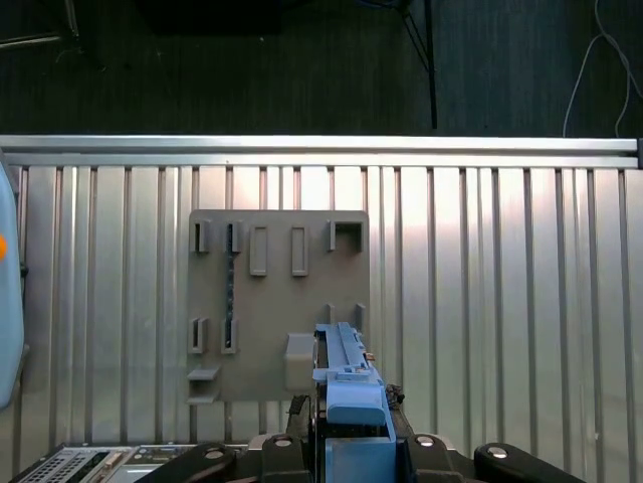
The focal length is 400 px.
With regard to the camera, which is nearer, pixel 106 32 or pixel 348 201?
pixel 348 201

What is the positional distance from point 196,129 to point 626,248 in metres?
1.178

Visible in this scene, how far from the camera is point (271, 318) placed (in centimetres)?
45.0

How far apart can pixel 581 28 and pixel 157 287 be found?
1.603m

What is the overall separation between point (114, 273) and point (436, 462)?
0.446 meters

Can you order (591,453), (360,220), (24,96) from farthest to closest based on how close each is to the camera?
(24,96) > (591,453) > (360,220)

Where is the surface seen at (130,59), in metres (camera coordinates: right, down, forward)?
(-0.626, -0.608, 1.286)

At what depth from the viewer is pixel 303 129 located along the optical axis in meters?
1.285

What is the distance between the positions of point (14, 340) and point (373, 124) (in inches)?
44.14

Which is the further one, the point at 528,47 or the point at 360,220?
the point at 528,47

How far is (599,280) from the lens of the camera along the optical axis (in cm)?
47.4

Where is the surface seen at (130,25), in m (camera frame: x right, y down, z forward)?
(-0.630, -0.724, 1.292)

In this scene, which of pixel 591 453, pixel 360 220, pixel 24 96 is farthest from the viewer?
pixel 24 96

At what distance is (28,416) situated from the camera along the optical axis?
0.444 meters

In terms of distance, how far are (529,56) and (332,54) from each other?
670 millimetres

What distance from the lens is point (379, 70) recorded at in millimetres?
1302

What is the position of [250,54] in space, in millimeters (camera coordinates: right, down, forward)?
(-233, -626, 1295)

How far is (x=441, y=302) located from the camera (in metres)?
0.467

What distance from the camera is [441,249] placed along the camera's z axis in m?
0.470

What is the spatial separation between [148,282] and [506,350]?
0.427 meters

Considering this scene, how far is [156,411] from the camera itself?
0.448 metres

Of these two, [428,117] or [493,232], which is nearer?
[493,232]

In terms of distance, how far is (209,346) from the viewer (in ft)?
1.458
